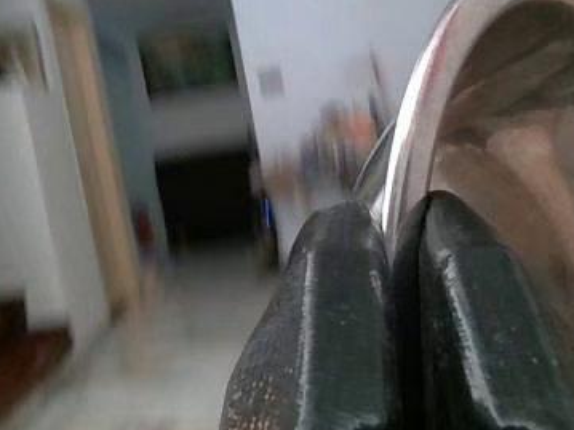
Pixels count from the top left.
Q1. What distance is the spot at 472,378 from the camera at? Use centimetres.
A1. 6.0 cm.

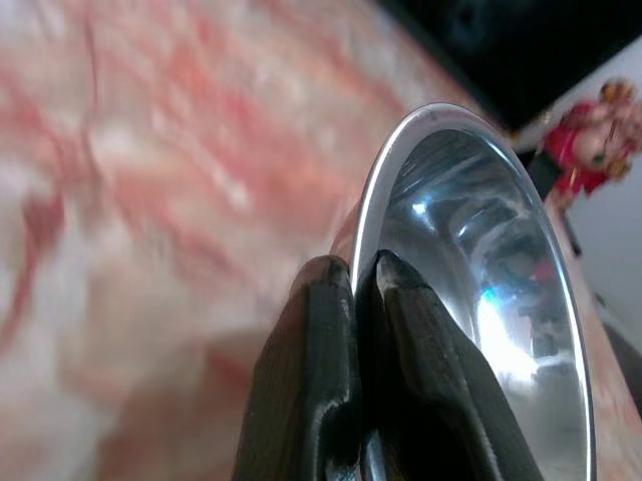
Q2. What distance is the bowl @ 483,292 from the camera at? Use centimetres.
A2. 18.8 cm.

